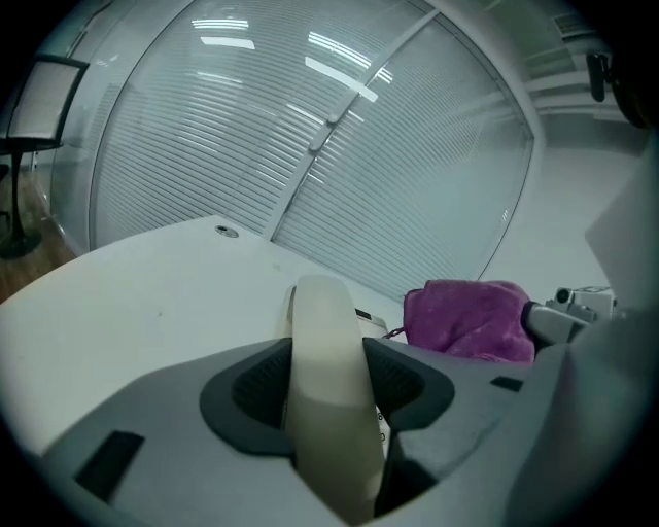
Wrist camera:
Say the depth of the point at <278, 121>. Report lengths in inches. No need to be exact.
15 inches

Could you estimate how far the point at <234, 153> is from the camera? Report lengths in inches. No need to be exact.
15 inches

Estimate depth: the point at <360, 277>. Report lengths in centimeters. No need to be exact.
63 centimeters

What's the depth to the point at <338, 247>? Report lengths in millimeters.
568 millimeters

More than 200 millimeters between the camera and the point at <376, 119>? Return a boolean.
true

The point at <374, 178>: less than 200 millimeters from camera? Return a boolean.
false

